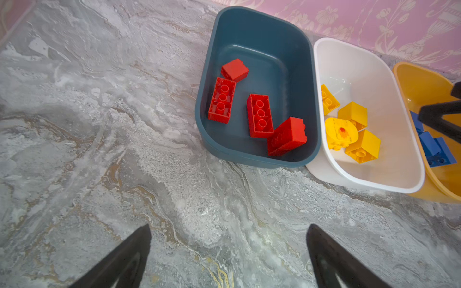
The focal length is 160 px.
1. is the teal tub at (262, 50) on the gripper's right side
yes
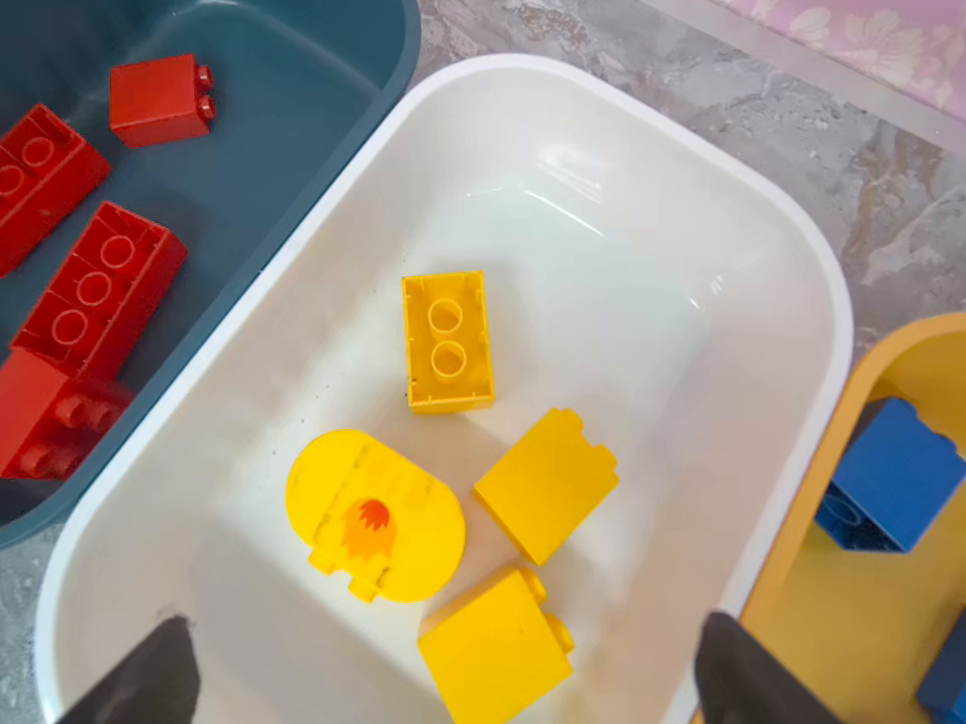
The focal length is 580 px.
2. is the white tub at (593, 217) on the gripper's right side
yes
